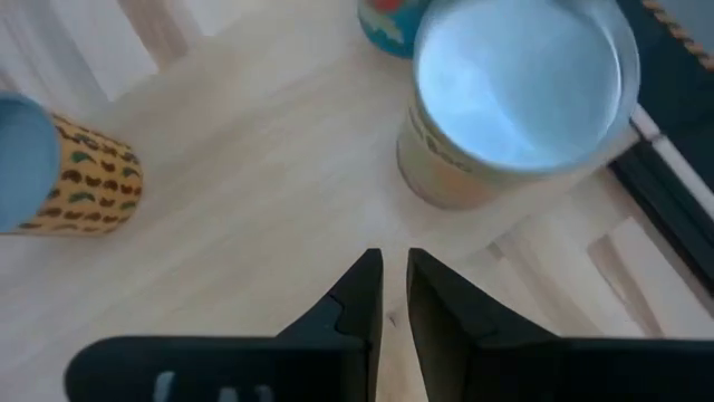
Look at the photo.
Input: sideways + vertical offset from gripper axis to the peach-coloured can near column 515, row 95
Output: right 0.04 m, then up 0.05 m
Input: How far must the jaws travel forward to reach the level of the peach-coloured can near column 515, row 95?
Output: 0.02 m
